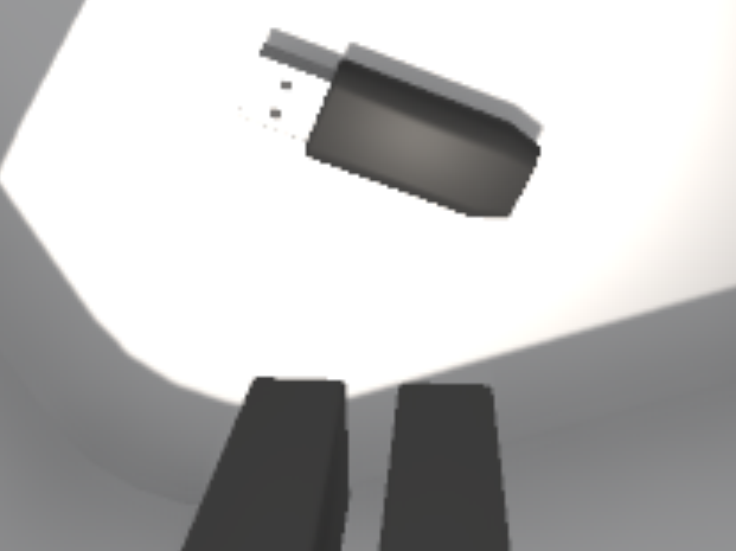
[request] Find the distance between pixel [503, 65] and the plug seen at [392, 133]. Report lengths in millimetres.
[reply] 20 millimetres
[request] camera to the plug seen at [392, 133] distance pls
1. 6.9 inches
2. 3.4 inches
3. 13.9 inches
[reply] 1
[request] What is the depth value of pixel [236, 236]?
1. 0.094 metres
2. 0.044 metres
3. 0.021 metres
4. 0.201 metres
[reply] 4
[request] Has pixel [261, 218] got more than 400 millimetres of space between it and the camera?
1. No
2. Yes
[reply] 1
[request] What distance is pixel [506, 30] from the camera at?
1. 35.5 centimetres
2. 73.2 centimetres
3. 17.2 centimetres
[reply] 3
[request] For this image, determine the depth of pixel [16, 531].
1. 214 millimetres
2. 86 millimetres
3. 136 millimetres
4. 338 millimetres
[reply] 1
